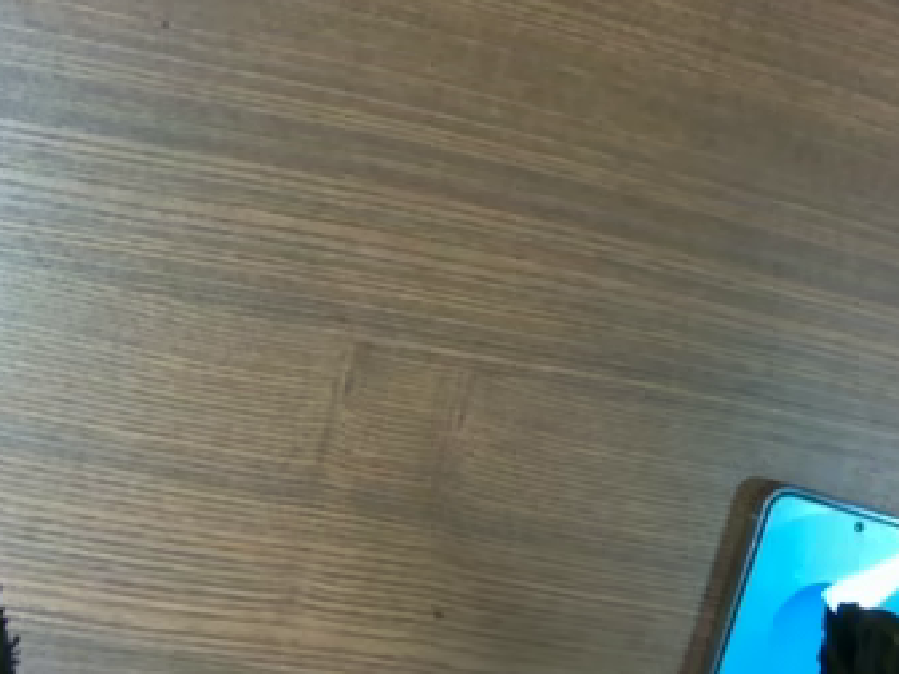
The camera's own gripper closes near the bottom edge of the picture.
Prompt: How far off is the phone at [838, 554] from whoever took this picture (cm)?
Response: 28.7 cm

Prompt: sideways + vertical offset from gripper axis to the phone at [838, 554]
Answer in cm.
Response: 13.6 cm to the right / 11.8 cm down

